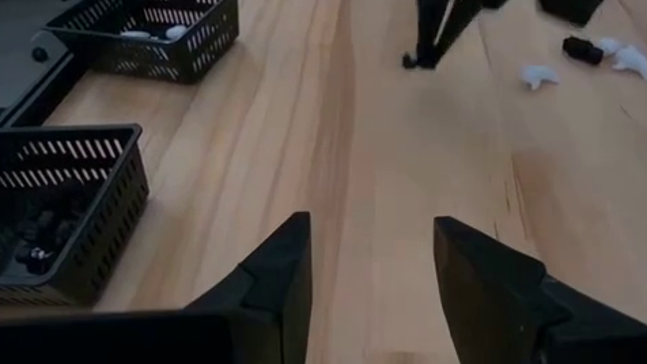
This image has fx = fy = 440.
Quick one: the spot at pixel (x=163, y=247) nearer the lens than the spot at pixel (x=52, y=82)?
Yep
Quick one: the spot at pixel (x=341, y=19) nearer the lens than the spot at pixel (x=214, y=291)?
Nope
Quick one: the spot at pixel (x=44, y=192) nearer the lens than the spot at pixel (x=339, y=232)?
Nope
what depth is the spot at pixel (x=185, y=117) at
Measure in centimeters. Just the number.
37.5
For the log: distance between the spot at pixel (x=44, y=192) and the spot at pixel (x=52, y=82)? Measure in centimeters. Just the number.
14.0
